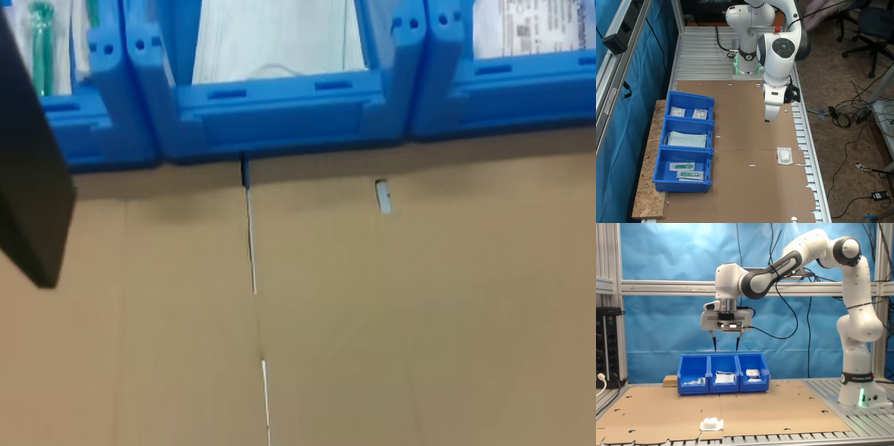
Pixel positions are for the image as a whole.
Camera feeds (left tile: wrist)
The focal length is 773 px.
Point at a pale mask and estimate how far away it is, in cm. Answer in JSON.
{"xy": [277, 35], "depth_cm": 49.9}
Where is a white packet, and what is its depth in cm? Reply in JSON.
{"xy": [536, 18], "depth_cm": 48.7}
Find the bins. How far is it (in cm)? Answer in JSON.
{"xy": [284, 80], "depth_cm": 43.4}
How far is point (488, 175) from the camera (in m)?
0.47
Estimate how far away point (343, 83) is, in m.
0.44
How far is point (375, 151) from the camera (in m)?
0.48
